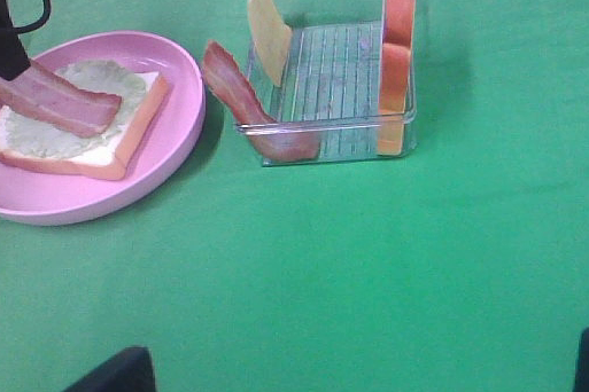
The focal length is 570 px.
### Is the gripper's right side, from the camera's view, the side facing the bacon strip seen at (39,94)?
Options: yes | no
no

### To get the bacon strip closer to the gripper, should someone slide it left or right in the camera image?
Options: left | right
right

